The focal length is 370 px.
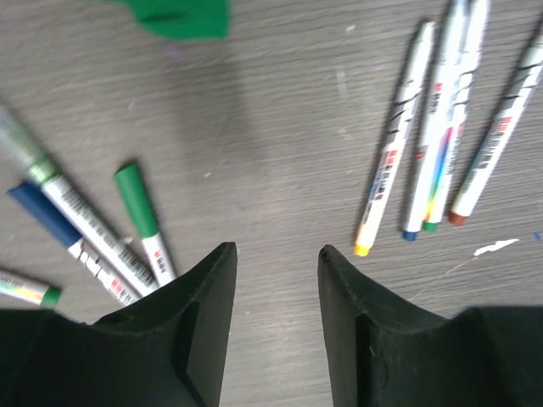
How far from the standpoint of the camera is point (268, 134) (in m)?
0.195

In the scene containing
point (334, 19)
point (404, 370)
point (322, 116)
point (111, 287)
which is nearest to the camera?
point (404, 370)

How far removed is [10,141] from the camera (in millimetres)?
190

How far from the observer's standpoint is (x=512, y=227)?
0.227 m

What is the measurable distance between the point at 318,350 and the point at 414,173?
147 mm

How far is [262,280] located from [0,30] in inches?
7.32

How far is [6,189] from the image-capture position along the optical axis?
0.202 metres

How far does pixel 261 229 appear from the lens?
220 millimetres

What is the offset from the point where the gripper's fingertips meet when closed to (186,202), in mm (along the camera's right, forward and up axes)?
(-50, 61, 21)

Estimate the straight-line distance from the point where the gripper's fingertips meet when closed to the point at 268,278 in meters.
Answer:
0.092

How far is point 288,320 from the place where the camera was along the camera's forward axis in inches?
9.98

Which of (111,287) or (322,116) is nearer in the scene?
(322,116)

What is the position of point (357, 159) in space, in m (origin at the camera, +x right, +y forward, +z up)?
(0.048, 0.203, 0.024)

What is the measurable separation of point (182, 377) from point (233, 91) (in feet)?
0.477

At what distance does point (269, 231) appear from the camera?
221 millimetres

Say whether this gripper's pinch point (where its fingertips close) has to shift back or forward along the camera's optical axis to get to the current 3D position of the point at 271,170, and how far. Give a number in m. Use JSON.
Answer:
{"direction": "forward", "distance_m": 0.055}

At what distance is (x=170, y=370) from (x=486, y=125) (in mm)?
203

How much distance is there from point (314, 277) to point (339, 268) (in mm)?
130

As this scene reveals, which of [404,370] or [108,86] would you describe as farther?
[108,86]

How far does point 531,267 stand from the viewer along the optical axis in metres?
0.242

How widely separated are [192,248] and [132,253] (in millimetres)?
36

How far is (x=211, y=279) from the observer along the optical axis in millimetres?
102

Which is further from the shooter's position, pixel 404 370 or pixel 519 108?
pixel 519 108

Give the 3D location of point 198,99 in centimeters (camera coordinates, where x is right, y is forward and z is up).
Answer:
(-3.6, 18.6, 5.2)

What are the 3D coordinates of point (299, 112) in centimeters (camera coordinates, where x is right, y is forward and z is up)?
(1.4, 19.0, 4.7)

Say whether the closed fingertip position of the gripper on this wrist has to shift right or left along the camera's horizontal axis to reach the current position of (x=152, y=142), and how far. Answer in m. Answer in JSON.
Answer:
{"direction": "left", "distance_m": 0.064}

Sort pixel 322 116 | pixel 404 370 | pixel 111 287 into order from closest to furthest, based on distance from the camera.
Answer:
pixel 404 370 → pixel 322 116 → pixel 111 287
